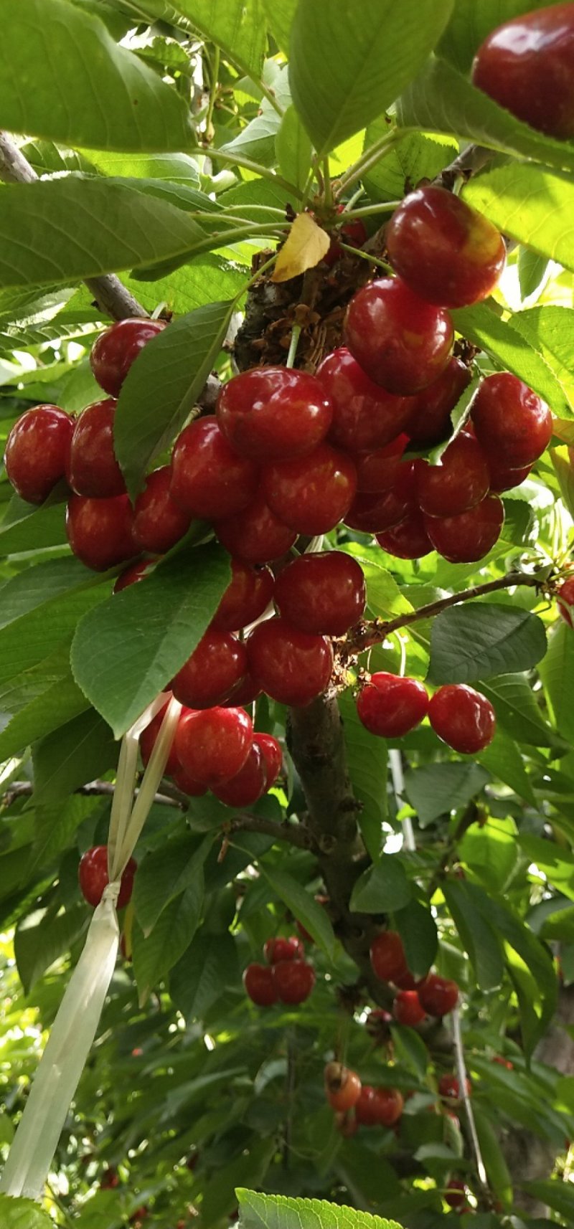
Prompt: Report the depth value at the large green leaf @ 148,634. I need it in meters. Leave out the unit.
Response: 0.267

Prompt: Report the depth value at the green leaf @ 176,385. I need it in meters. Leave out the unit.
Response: 0.299

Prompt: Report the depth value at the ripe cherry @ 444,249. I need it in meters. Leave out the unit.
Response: 0.249

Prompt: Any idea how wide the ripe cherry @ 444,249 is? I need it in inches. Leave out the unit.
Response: 1.0

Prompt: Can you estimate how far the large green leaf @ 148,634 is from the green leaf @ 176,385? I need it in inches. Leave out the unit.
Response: 2.6

